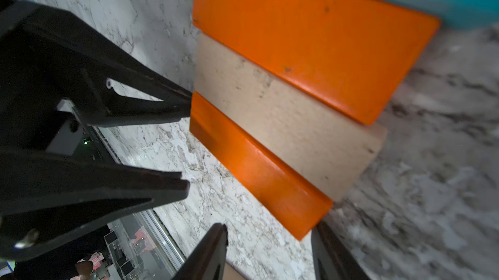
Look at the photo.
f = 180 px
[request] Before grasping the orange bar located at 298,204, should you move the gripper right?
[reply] yes
